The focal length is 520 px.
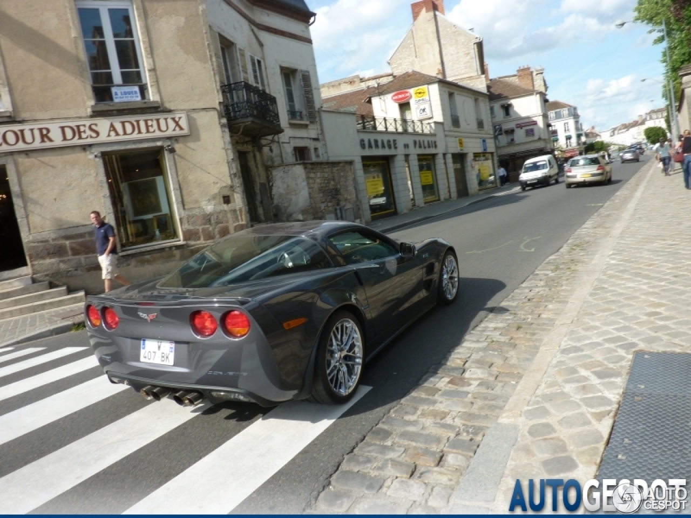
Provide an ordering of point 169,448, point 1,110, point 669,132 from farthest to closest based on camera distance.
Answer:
point 669,132
point 1,110
point 169,448

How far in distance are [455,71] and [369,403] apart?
4432 centimetres

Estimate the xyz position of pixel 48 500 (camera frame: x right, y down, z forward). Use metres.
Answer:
(-1.65, 1.34, 2.91)

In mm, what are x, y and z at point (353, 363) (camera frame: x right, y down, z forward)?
(58, 780, 3900)

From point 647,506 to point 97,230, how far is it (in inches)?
398

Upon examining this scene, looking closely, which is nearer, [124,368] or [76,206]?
[124,368]

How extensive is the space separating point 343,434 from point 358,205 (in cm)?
1826

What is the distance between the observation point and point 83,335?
7586 mm

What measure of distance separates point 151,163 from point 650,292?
11.6 meters

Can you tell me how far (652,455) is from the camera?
2643 millimetres

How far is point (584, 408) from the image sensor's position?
3146 millimetres

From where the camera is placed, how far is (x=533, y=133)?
52.2 metres

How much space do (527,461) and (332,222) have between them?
2.85m

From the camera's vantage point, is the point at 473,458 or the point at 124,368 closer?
the point at 473,458

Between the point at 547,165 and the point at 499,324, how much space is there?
92.9 ft

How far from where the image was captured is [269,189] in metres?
17.9

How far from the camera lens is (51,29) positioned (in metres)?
11.7

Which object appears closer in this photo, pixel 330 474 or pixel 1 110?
pixel 330 474

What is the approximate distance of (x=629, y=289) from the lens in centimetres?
559

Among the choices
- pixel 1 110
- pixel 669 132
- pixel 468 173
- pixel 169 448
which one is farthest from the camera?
pixel 669 132

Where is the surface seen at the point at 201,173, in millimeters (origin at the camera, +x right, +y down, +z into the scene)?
(-3673, -2184, 13336)

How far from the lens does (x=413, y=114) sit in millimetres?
34125

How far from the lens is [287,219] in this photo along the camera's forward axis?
698 inches
